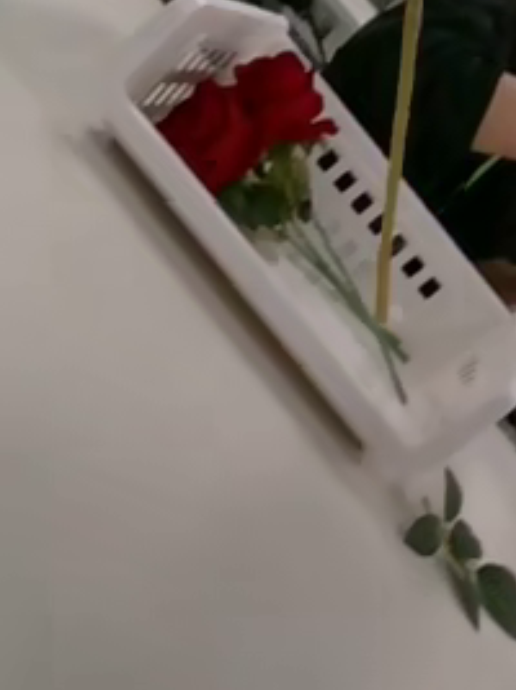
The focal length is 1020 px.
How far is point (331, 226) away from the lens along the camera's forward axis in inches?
36.54

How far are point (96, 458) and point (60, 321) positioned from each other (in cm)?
8.6

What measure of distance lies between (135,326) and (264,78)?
11.23 inches

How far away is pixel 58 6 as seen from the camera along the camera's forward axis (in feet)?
2.71

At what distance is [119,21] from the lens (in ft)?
3.06

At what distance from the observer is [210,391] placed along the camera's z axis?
1.988ft

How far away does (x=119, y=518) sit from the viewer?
1.498ft

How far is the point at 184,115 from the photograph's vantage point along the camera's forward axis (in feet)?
2.46

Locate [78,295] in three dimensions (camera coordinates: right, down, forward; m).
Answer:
(-0.096, -0.027, 0.555)

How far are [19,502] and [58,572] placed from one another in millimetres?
32

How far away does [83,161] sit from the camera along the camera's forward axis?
2.197ft

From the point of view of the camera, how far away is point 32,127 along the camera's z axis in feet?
2.10

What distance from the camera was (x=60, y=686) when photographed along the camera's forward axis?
1.208 feet

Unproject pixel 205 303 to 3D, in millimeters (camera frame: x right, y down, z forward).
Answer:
(-34, -29, 679)

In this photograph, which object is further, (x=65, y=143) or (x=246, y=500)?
(x=65, y=143)

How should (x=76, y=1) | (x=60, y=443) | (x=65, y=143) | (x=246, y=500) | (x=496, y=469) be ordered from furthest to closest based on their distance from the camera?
(x=496, y=469) → (x=76, y=1) → (x=65, y=143) → (x=246, y=500) → (x=60, y=443)

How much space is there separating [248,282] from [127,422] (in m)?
0.20

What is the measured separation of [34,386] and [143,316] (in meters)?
0.14

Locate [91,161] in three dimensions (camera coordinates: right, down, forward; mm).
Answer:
(-111, -124, 681)

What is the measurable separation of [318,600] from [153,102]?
403 millimetres

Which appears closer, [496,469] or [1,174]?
[1,174]

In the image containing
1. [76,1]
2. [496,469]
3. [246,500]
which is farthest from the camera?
[496,469]
